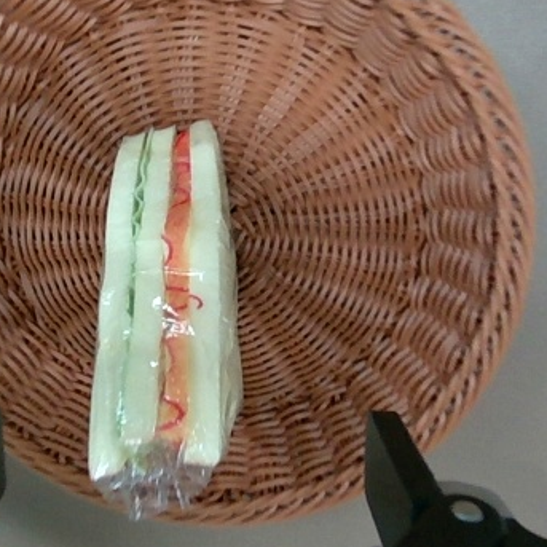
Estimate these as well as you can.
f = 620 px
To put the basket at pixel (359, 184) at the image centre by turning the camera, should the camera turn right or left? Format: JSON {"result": "right"}
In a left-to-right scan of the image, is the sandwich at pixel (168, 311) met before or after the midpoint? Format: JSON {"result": "before"}
